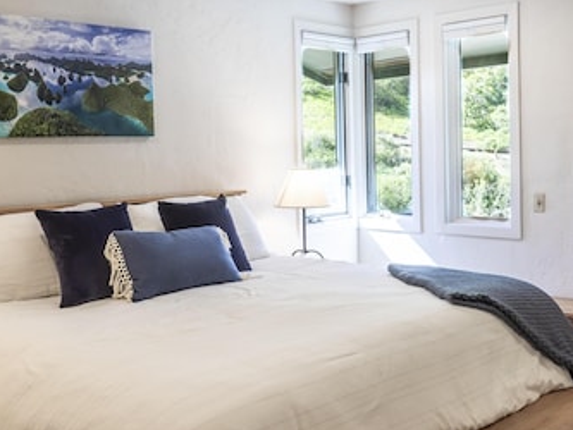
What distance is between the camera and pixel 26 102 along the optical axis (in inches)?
143

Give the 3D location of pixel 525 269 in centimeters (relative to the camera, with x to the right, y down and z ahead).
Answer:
(151, 34, 467)

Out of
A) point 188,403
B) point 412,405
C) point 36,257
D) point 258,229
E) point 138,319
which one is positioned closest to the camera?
point 188,403

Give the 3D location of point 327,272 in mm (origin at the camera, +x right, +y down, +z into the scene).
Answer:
(199, 277, 3580)

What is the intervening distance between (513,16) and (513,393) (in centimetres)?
276

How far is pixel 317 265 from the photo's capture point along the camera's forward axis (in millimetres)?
3807

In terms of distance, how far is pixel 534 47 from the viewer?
4.53 metres

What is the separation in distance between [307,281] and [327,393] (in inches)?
52.5

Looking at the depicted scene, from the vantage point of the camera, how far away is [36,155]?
146 inches

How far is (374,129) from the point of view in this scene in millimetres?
5527

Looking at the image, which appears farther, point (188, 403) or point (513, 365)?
point (513, 365)

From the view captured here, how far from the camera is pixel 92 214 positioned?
3334 mm

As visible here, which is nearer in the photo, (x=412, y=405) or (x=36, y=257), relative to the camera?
(x=412, y=405)

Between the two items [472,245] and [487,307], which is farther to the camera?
[472,245]

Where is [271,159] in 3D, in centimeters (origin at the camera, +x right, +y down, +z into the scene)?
(-10, -38, 493)

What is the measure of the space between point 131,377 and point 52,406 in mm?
227

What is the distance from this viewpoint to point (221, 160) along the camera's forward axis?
4.62 metres

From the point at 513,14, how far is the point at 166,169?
2.36 m

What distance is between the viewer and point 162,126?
14.0 ft

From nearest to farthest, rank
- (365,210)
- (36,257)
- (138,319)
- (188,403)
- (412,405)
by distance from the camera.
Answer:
(188,403) → (412,405) → (138,319) → (36,257) → (365,210)

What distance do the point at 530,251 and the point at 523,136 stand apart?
2.37ft

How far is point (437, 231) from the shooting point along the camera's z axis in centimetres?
509

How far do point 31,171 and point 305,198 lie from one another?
1717 millimetres
